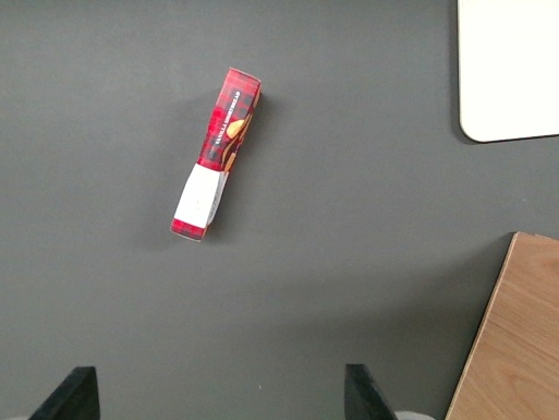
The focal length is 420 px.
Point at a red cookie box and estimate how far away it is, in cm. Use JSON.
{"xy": [217, 155], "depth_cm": 50.5}
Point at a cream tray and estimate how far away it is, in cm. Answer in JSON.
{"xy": [530, 52], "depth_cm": 58.2}
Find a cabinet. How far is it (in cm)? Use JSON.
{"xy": [535, 358], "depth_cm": 53.4}
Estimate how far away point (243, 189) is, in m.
0.618
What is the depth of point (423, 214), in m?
0.623
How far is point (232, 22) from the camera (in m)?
0.576
